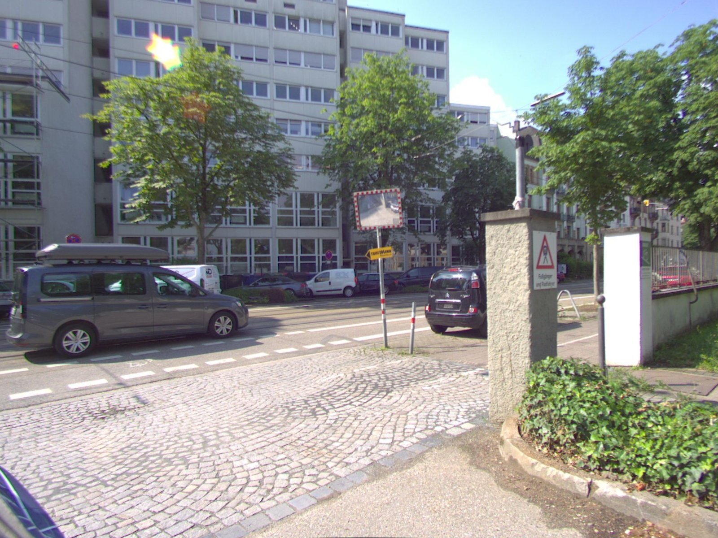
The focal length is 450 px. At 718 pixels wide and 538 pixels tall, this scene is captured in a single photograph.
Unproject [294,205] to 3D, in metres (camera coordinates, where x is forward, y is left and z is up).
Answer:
(40.25, 5.76, 5.54)

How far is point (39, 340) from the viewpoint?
7691mm

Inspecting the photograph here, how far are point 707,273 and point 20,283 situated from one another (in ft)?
37.1

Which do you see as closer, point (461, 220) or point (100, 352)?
point (100, 352)

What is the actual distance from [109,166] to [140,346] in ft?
102

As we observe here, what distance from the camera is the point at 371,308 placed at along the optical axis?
54.3 ft

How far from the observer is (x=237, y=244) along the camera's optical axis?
130 feet

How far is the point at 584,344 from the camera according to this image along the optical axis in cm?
815

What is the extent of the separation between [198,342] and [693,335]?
8483 mm

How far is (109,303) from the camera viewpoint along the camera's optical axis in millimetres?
8354

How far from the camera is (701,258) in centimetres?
548

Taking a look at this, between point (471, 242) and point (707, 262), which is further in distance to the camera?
point (471, 242)

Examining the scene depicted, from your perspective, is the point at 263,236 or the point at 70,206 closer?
the point at 70,206

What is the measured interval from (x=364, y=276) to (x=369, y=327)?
14.4 m

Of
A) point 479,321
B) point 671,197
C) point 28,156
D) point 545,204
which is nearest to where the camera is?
point 479,321

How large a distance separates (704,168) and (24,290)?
114ft

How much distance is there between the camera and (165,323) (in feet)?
29.4

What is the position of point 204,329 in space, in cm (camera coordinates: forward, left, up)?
(955, 327, -125)

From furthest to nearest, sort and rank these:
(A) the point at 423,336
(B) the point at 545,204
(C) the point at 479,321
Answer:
1. (B) the point at 545,204
2. (A) the point at 423,336
3. (C) the point at 479,321

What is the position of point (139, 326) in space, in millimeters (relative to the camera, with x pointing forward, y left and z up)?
(8669, 4209, -1067)

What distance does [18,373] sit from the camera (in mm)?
6966

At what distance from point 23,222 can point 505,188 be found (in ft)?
109

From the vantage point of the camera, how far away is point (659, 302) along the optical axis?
18.6 feet
